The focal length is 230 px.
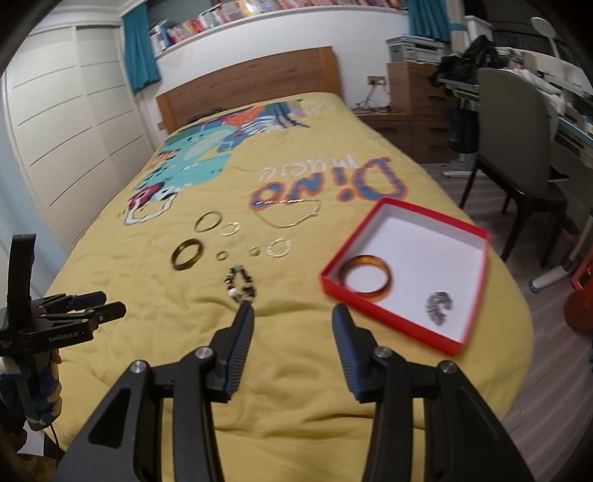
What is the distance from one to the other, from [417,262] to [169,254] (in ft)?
1.549

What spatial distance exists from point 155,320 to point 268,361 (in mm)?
219

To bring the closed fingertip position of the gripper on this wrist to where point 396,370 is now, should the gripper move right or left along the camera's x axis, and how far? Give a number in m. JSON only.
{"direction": "right", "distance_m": 0.034}

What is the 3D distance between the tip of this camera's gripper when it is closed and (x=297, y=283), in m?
0.198

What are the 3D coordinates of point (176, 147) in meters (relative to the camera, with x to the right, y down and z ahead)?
(-0.801, -0.702, 1.300)

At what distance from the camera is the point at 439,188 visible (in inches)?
18.47

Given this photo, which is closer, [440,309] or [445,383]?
[445,383]

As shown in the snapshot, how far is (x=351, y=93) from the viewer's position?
1533 millimetres

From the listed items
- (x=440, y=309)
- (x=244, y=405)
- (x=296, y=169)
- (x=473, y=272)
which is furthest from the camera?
(x=296, y=169)

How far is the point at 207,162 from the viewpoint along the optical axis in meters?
0.860

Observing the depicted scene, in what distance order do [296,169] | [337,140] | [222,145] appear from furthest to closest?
[222,145], [337,140], [296,169]

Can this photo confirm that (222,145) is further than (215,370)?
Yes

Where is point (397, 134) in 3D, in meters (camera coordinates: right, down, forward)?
(0.778, -0.866, 1.417)

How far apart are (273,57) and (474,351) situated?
6.577 feet

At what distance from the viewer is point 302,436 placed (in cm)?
17.7

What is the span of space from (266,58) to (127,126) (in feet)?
4.335

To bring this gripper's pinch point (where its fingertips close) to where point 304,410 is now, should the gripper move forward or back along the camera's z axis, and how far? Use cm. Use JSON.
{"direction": "forward", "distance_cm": 6.3}

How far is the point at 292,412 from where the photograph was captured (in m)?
0.195

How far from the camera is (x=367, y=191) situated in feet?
1.500

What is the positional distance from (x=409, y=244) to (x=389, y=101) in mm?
1879

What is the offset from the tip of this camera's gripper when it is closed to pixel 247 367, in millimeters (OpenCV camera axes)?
(-54, 100, 107)

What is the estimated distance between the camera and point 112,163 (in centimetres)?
126.6

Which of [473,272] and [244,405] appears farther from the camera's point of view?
[473,272]

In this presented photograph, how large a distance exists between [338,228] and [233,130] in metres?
1.179

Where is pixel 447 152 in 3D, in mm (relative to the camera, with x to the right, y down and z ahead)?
(1278, -807, 1435)

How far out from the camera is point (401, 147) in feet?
4.870

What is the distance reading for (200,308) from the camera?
321 millimetres
